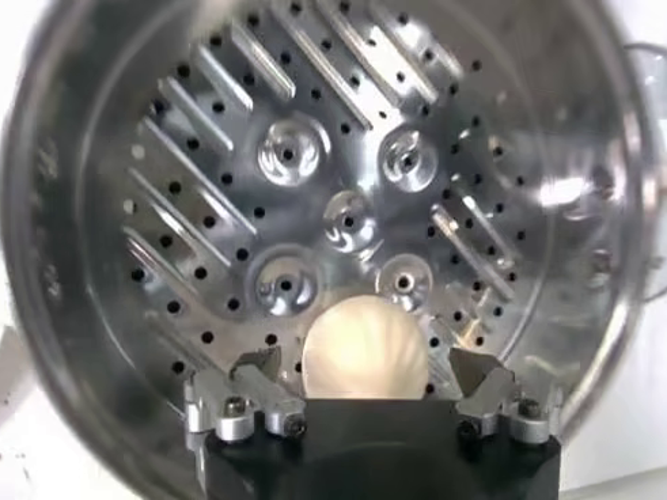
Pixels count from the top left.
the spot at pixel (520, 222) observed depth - 29.4 cm
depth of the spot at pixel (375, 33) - 25.5 cm
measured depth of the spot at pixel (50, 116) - 17.1 cm
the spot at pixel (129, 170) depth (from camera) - 22.7 cm
